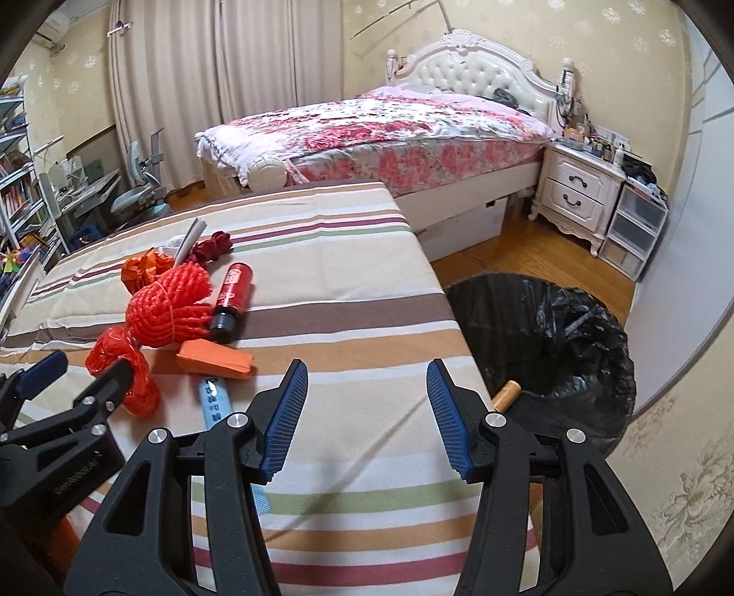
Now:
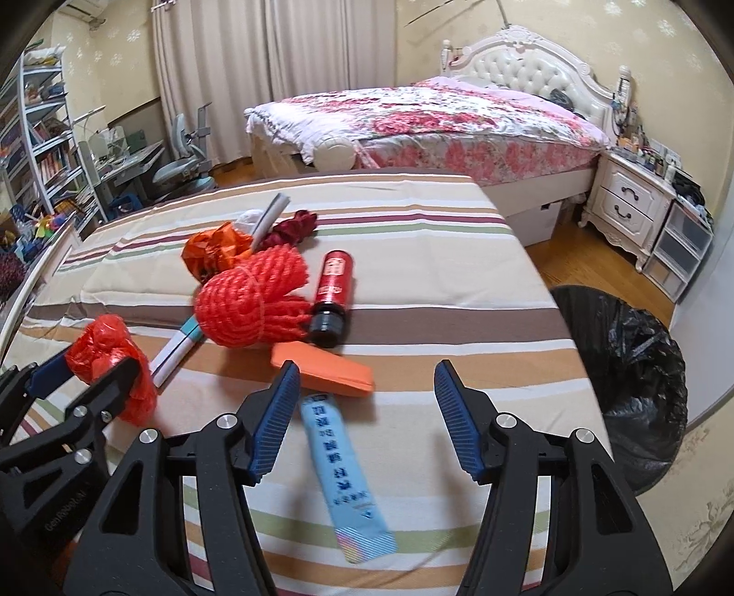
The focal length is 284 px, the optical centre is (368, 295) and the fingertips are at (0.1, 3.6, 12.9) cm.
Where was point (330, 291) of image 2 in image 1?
[227, 296]
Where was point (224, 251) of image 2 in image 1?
[147, 271]
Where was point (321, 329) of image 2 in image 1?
[218, 327]
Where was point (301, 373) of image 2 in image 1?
[194, 360]
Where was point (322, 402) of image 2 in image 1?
[212, 384]
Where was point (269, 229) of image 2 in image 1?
[190, 250]
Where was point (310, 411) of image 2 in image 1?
[204, 391]
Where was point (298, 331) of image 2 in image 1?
[202, 330]
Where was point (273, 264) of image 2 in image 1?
[179, 277]
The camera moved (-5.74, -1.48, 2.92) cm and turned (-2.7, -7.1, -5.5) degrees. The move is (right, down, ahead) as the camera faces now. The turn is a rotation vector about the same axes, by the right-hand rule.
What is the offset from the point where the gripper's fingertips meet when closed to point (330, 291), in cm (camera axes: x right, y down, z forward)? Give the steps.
Match in image 1: (227, 296)
Lens distortion: too large to triangulate
Depth ≈ 17.8 cm
Right of the camera = (x - centre x) * depth / focal length = (330 - 368) * 17.8 / 284 = -2.4 cm
Down from the camera = (y - centre y) * depth / focal length = (291 - 295) * 17.8 / 284 = -0.3 cm
Offset = (right, down, depth) - fingertips = (-2.4, -0.3, 17.8) - (0.1, 3.6, 12.9) = (-2.5, -3.9, 4.9) cm
Would the fingertips close on that exact spot? no
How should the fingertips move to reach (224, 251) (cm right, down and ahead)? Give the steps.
Match in image 1: (147, 271)
Lens distortion: too large to triangulate
Depth ≈ 17.0 cm
Right of the camera ≈ -9.6 cm
Down from the camera ≈ -3.0 cm
Offset = (right, down, depth) - fingertips = (-9.6, -3.0, 17.0) - (0.1, 3.6, 12.9) = (-9.7, -6.6, 4.1) cm
Would the fingertips close on that exact spot? no
